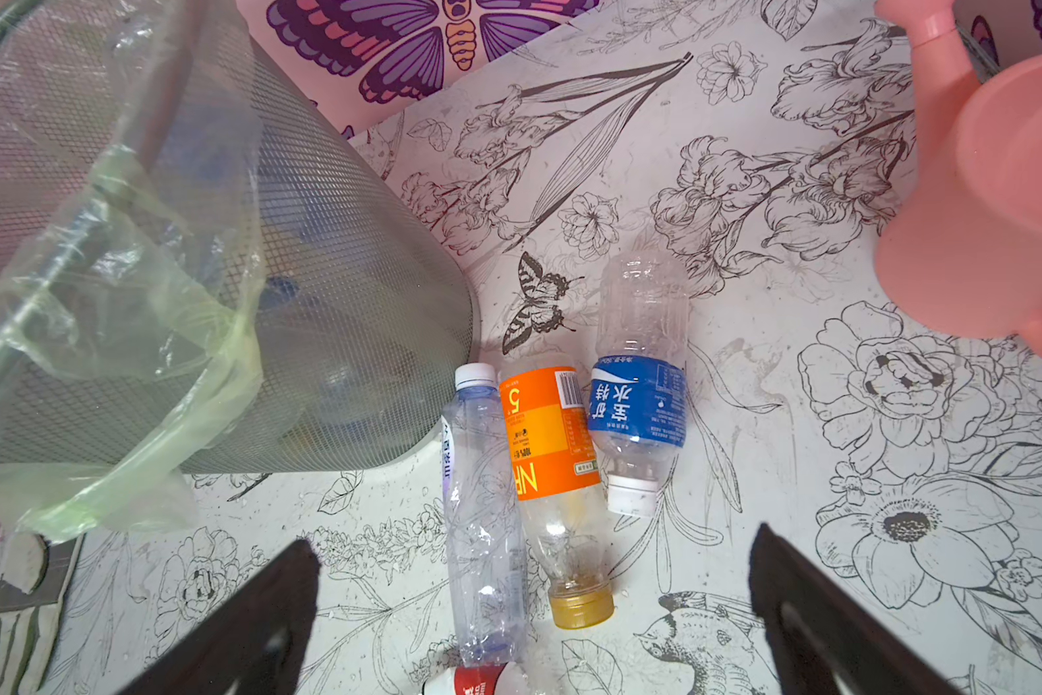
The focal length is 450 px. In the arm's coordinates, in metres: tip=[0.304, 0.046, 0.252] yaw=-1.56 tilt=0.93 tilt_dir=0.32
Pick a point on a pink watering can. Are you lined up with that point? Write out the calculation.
Pink watering can: at (1040, 200)
Spot straight below the gripper: (672, 536)
Error right in the picture ≈ 0.179 m
Error up in the picture ≈ 0.127 m
Picture right, in the arm's axes = (cos(yaw), sin(yaw)) = (cos(-1.56), sin(-1.56)) = (0.011, -1.000)
Picture up, in the arm's axes = (-sin(yaw), cos(yaw)) = (1.000, 0.011)
Move = error right * picture right + error up * picture up = 0.179 * (0.011, -1.000) + 0.127 * (1.000, 0.011) = (0.129, -0.178) m
Goal = tip + move = (0.304, 0.046) + (0.129, -0.178) = (0.433, -0.132) m
Distance to move = sqrt(0.129^2 + (-0.178)^2) = 0.220 m
Lined up (within 0.02 m)? 0.220 >= 0.02, so no
